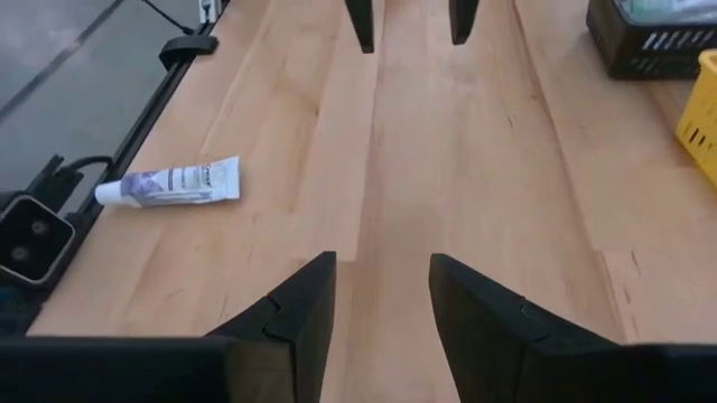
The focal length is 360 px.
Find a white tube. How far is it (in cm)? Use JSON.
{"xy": [203, 184], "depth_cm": 25.3}
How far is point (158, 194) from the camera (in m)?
0.250
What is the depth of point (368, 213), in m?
0.243
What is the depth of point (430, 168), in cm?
26.0
